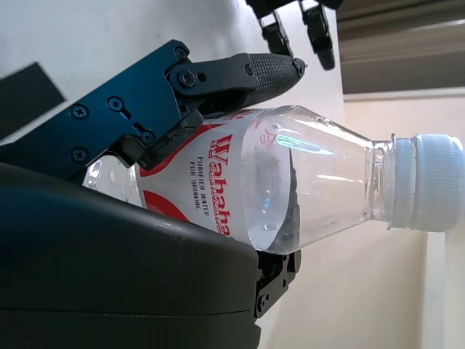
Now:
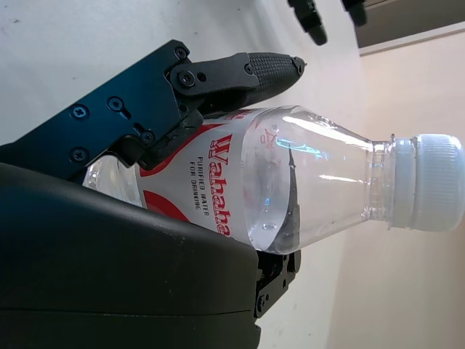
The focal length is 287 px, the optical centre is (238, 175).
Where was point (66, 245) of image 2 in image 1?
on the gripper
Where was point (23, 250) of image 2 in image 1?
on the gripper
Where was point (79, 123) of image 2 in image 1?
on the gripper
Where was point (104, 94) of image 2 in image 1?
on the gripper
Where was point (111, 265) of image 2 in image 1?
on the gripper
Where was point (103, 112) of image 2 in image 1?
on the gripper
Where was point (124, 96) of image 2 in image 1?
on the gripper
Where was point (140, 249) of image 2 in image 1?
on the gripper
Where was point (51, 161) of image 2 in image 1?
on the gripper
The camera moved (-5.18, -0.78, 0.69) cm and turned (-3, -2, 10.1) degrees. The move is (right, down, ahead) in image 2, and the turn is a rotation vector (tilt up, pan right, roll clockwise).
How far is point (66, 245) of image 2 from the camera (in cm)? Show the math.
In image 1: it moves with the camera, so can't triangulate
Estimated depth ≈ 5.1 cm
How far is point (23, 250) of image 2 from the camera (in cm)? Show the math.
In image 1: it moves with the camera, so can't triangulate
Estimated depth ≈ 4.7 cm
